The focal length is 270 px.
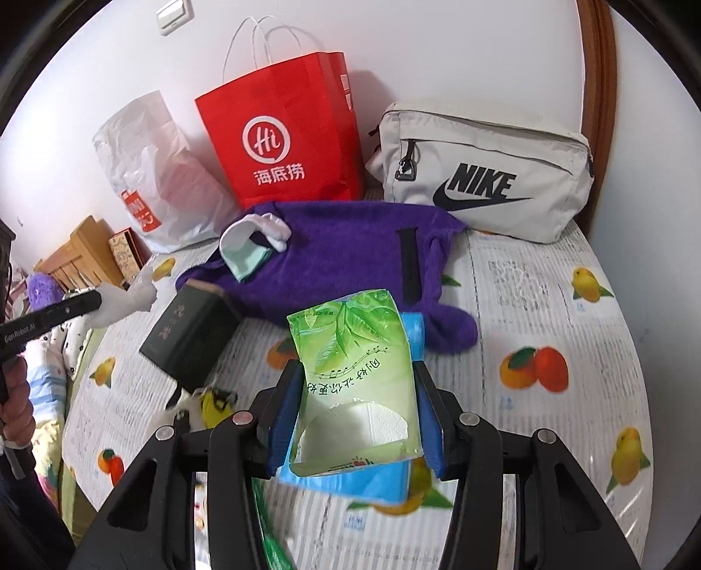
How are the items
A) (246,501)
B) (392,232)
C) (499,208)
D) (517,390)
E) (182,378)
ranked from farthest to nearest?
(392,232)
(499,208)
(182,378)
(517,390)
(246,501)

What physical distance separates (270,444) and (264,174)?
0.436m

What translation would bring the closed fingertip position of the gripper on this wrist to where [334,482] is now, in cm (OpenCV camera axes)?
(-1.5, 8.4, 1.8)

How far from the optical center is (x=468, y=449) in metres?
0.063

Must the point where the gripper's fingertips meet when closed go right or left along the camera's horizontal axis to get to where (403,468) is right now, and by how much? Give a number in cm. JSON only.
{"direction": "right", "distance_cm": 3.0}

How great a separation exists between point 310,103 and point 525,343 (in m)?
0.399

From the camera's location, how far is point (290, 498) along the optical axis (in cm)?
18.4

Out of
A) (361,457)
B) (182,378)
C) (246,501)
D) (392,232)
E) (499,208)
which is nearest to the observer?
(246,501)

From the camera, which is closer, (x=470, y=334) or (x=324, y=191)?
(x=470, y=334)

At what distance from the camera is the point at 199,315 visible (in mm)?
262

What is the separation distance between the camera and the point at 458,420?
73mm

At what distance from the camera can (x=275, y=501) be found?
18.2cm

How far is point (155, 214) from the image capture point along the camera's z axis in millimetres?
372

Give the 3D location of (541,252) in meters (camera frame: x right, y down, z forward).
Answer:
(0.271, -0.066, 0.323)

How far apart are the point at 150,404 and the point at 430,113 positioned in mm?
549

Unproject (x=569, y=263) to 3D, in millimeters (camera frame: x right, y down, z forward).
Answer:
(312, -51, 301)

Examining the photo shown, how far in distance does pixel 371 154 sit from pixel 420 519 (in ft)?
1.748

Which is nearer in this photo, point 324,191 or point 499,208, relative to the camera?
point 499,208

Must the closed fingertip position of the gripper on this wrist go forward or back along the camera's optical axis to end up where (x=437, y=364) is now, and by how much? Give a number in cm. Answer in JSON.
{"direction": "forward", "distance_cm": 12.0}

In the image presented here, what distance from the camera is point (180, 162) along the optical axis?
1.204ft

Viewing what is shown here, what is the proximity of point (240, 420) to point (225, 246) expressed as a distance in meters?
0.347

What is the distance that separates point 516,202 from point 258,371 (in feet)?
1.280

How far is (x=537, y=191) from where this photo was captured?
28.6 centimetres

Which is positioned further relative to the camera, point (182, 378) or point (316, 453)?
point (182, 378)

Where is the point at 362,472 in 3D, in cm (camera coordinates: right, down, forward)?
(0.4, 11.3, 14.9)

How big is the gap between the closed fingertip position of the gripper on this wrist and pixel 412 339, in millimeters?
90

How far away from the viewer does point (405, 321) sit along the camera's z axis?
0.719ft
